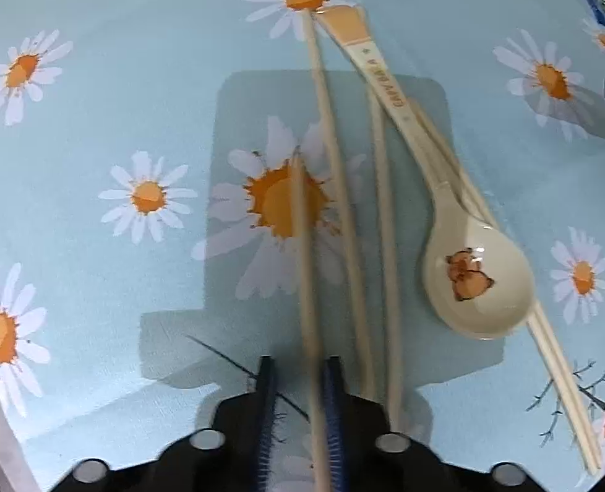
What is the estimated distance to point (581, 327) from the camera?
134 mm

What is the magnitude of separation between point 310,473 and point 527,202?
13.9cm

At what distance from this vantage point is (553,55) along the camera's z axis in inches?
6.34

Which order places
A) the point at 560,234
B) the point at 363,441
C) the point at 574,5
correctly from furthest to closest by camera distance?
the point at 574,5
the point at 560,234
the point at 363,441

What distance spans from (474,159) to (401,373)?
90mm

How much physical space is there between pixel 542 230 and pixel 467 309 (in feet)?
0.182

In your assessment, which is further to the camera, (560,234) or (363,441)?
(560,234)

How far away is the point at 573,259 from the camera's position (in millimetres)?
139

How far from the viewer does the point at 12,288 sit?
0.126m

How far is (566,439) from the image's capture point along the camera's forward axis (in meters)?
0.124

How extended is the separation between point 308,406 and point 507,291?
83mm

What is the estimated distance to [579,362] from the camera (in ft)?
0.430

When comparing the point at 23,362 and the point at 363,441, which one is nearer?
the point at 363,441

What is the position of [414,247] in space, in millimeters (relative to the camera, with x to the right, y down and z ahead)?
(41, 0, 136)

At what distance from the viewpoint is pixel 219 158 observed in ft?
0.457

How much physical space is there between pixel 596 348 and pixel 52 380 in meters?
0.235

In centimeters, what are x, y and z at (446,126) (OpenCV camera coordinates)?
(6.0, -5.1, 14.6)

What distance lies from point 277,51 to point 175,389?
0.461 ft

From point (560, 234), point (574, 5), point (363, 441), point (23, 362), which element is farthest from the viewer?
point (574, 5)

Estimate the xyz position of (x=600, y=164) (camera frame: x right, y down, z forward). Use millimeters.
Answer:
(153, -45, 150)

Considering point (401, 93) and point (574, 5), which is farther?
point (574, 5)

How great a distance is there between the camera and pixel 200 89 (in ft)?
0.474

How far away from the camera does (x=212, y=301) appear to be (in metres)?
0.130
